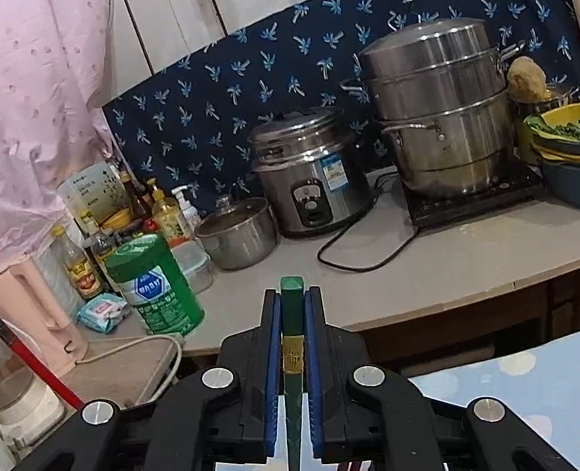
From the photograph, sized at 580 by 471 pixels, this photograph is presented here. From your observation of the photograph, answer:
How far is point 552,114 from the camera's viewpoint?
0.63 meters

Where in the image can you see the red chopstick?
(23, 356)

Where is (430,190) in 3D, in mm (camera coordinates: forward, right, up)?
(720, 276, 86)

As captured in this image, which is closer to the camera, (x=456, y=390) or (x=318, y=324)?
(x=318, y=324)

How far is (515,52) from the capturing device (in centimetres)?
78.6

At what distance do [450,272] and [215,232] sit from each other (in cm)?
50.5

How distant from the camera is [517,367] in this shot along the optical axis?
1.309 ft

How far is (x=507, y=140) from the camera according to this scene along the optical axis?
653 millimetres

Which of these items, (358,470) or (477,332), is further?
(477,332)

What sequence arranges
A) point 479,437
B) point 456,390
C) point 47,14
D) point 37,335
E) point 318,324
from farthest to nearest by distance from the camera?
1. point 47,14
2. point 37,335
3. point 456,390
4. point 318,324
5. point 479,437

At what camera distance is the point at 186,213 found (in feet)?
3.58

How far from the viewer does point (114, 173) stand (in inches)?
45.83

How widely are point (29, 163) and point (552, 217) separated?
1203 mm

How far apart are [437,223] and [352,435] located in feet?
2.30

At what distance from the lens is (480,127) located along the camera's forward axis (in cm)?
61.7

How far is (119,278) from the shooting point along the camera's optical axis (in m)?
0.64

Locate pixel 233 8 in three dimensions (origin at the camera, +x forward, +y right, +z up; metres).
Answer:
(1.010, -0.173, 0.677)

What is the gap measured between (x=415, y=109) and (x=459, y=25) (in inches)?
6.89

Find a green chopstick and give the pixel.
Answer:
(293, 418)
